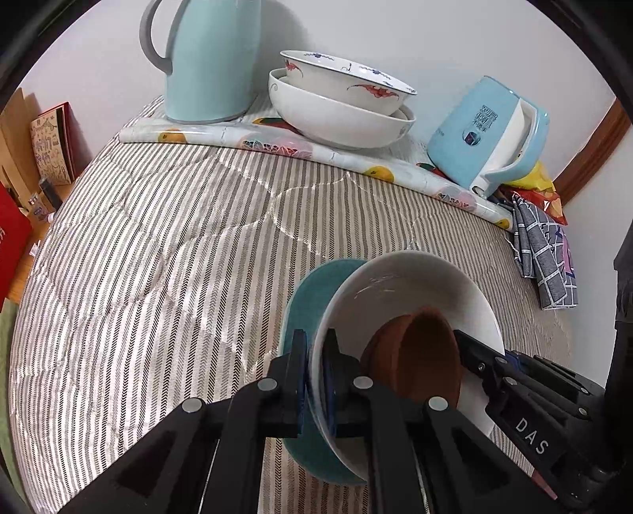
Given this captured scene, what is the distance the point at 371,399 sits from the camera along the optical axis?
0.069m

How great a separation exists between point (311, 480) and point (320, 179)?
27.0 centimetres

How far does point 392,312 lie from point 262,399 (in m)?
0.091

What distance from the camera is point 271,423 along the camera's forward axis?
0.064 m

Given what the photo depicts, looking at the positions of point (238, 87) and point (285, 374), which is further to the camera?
point (238, 87)

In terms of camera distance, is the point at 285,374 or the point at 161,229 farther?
the point at 161,229

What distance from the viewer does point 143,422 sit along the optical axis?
0.109 meters

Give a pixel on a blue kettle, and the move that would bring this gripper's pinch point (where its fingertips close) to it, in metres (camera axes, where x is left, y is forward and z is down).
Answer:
(486, 138), offset (-0.252, 0.112, -0.233)

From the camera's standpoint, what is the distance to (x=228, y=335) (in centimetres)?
15.4

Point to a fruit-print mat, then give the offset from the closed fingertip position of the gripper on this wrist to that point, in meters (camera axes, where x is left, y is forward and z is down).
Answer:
(277, 143), offset (0.037, 0.099, -0.174)

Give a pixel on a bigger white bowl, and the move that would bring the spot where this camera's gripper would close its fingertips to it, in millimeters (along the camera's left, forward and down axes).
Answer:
[337, 123], offset (-25, 79, -188)

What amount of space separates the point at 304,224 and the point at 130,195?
0.177 m

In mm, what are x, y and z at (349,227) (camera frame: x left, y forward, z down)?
(-35, 224, -44)

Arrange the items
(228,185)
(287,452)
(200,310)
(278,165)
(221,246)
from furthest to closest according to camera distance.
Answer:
1. (278,165)
2. (228,185)
3. (221,246)
4. (200,310)
5. (287,452)

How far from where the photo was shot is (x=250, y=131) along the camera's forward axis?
0.226 metres

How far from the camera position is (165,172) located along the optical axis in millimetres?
200

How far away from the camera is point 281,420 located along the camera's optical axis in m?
0.065

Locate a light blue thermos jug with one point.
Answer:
(209, 60)

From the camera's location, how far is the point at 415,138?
382 mm

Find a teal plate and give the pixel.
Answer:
(312, 291)

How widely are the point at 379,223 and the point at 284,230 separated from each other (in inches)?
3.86

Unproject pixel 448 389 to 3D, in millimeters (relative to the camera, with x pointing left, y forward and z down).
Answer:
(-78, 113, 66)

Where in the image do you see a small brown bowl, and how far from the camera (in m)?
(423,356), 0.124 m
